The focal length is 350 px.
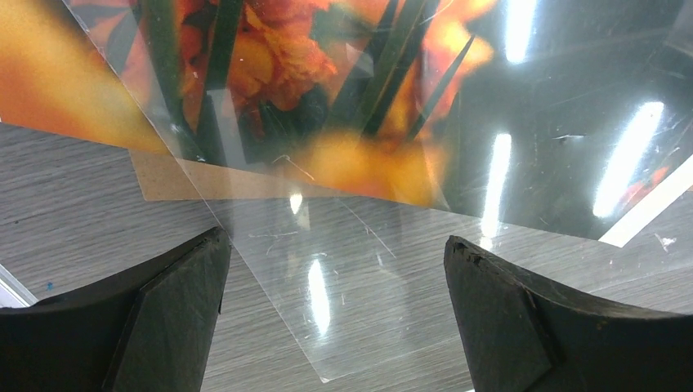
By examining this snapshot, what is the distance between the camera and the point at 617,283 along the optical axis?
22.2 centimetres

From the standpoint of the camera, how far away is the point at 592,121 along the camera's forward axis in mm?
146

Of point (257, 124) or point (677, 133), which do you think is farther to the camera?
point (677, 133)

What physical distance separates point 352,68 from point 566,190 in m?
0.122

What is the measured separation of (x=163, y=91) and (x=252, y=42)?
0.033 meters

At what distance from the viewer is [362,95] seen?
123 mm

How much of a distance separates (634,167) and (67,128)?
235 mm

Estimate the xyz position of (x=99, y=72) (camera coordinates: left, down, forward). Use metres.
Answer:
(0.075, -0.038, 0.106)

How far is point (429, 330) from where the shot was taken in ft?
0.701

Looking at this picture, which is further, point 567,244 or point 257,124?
point 567,244

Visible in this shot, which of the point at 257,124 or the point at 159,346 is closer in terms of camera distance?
the point at 159,346

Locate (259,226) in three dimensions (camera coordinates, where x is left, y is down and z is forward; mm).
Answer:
(38, 13, 152)

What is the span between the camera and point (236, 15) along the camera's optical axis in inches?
4.00

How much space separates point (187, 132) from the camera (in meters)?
0.122

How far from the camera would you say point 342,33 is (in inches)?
4.28

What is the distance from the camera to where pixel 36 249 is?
14.0 cm

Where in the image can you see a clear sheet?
(327, 303)

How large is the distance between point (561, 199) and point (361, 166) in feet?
0.340
